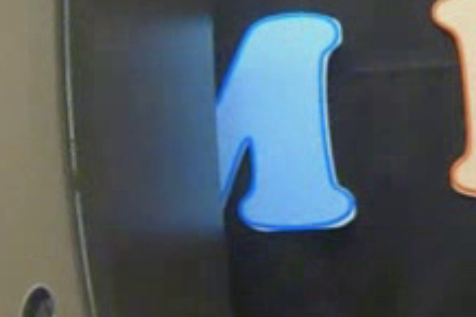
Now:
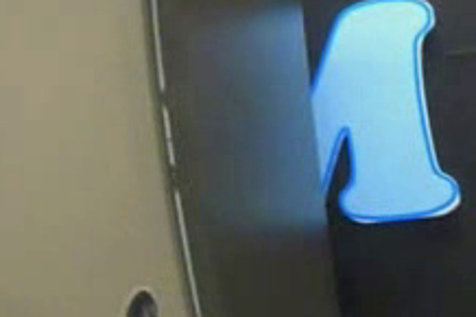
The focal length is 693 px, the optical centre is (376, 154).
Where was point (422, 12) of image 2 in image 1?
[331, 29]
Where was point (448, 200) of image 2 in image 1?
[344, 213]
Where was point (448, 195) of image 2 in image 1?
[345, 208]
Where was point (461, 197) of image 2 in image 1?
[357, 211]
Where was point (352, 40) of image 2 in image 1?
[260, 53]
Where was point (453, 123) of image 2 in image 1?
[353, 139]
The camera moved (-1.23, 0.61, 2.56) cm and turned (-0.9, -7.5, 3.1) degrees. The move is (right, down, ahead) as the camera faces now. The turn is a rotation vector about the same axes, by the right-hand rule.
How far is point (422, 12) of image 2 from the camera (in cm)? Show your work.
Match in image 1: (331, 29)
Lens distortion: too large to triangulate
Depth ≈ 83.2 cm
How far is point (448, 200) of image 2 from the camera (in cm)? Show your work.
Match in image 1: (344, 213)
Lens distortion: too large to triangulate
Depth ≈ 83.9 cm
